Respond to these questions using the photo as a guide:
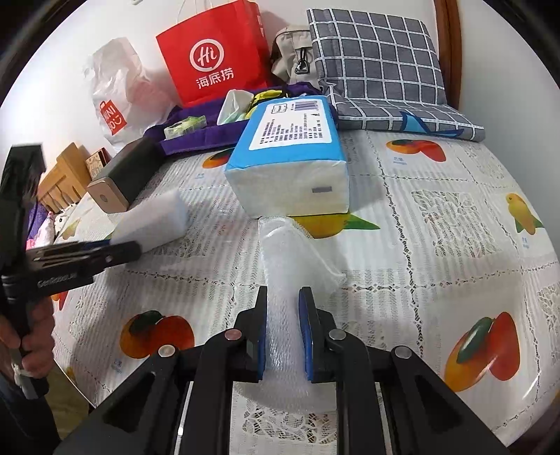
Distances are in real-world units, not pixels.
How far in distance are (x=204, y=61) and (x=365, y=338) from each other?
560mm

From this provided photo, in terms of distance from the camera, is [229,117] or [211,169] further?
[229,117]

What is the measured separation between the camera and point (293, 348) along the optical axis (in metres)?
0.087

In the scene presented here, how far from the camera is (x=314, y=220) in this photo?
0.577ft

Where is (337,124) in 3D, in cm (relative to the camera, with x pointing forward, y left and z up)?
(25.6, -7.1, 15.3)

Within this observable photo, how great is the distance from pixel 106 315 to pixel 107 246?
0.072 m

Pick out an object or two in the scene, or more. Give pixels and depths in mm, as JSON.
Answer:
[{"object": "blue tissue pack", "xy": [291, 164], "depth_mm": 141}]

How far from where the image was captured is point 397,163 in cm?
20.6

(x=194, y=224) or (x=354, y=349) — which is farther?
(x=194, y=224)

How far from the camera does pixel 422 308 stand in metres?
0.113

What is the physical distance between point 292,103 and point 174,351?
0.249 m

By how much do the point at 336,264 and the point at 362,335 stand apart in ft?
0.175

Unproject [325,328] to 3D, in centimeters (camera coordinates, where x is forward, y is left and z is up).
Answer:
(8.1, -1.7, -3.7)

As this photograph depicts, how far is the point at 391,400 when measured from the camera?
48 millimetres

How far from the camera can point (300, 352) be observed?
0.085 metres

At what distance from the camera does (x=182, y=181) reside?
26.4 centimetres

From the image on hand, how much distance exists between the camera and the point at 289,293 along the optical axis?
105mm

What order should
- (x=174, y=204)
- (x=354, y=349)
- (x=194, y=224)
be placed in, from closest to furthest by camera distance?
1. (x=354, y=349)
2. (x=174, y=204)
3. (x=194, y=224)
